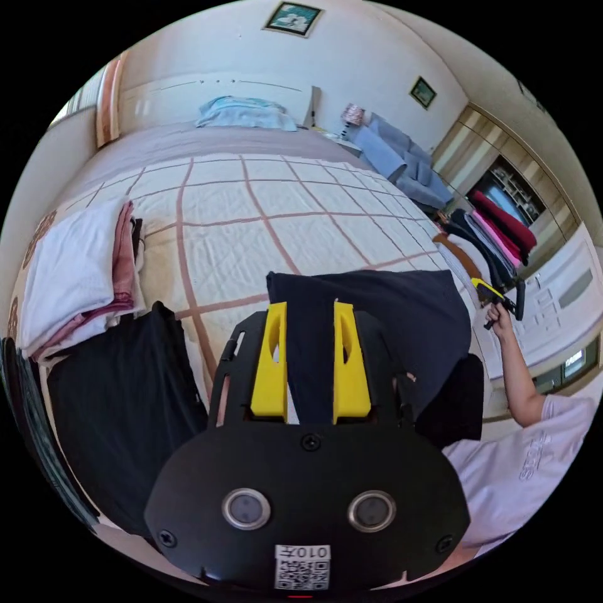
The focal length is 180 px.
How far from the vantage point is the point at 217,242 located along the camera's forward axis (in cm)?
30.9

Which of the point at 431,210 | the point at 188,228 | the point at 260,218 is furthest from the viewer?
the point at 431,210

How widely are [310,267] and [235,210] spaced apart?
0.760 ft

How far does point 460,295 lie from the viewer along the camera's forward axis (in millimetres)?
545

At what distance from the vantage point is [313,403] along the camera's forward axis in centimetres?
22.5

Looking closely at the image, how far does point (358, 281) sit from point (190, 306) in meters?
0.32

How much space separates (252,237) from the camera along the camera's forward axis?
34.1cm

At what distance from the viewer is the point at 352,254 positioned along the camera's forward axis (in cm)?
41.0

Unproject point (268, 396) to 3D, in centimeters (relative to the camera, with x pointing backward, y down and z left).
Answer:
(-6.7, 3.6, 1.5)

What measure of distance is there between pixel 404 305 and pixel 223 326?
1.228 feet

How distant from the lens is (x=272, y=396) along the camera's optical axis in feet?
0.22

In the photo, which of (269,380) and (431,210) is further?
(431,210)

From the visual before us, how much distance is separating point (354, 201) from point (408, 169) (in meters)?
2.66

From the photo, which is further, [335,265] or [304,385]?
[335,265]

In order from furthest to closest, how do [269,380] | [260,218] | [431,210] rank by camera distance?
[431,210] > [260,218] > [269,380]

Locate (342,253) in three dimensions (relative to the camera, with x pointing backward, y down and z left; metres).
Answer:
(-0.401, -0.130, -0.089)

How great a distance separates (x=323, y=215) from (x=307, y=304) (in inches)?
12.37

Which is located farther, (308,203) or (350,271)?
(308,203)

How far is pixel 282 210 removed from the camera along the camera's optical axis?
413 mm

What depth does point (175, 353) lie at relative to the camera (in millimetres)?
145

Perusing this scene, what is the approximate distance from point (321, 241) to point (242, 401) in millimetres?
393

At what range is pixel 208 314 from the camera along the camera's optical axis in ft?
0.80

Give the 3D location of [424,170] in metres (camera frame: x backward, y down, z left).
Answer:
(-2.057, -2.402, -2.095)
